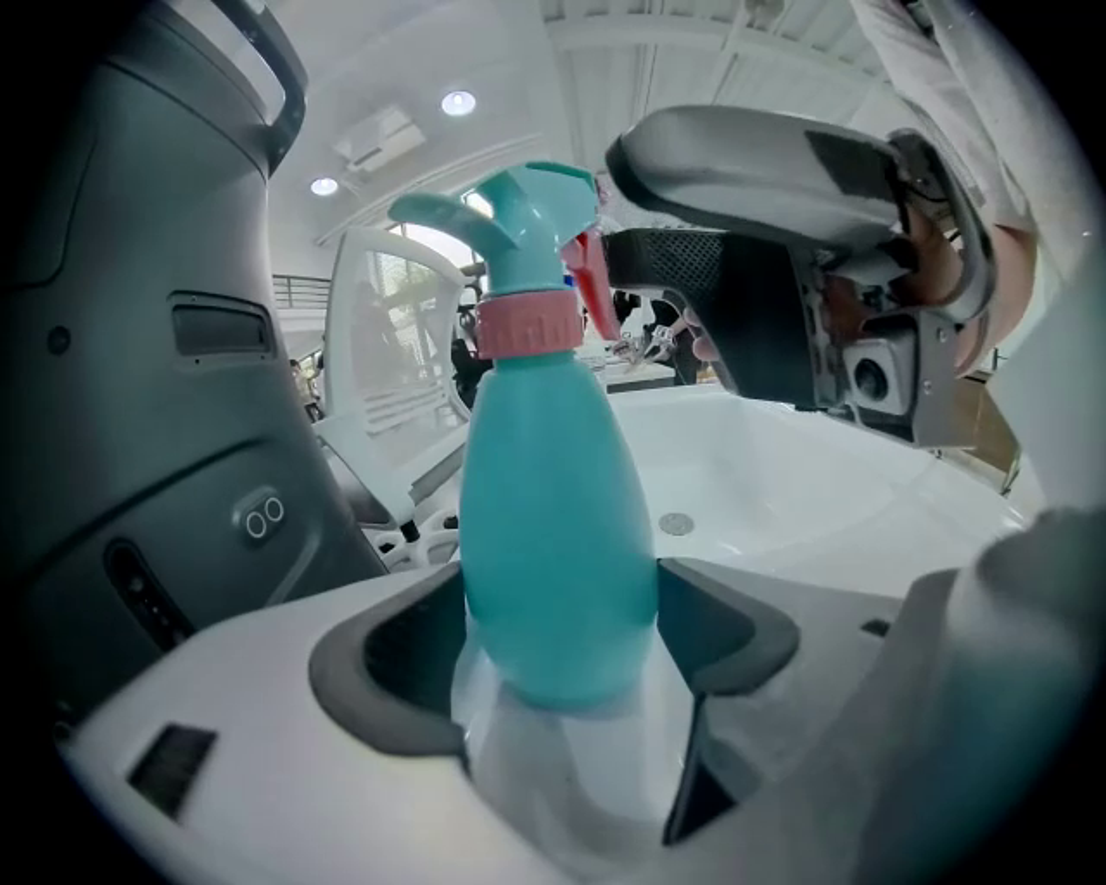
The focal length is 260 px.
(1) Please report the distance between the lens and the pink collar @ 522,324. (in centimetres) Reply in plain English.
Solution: The z-distance from the camera to the pink collar @ 522,324 is 7.6 cm.
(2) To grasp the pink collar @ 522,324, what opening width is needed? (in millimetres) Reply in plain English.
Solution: The real width of the pink collar @ 522,324 is roughly 19 mm.
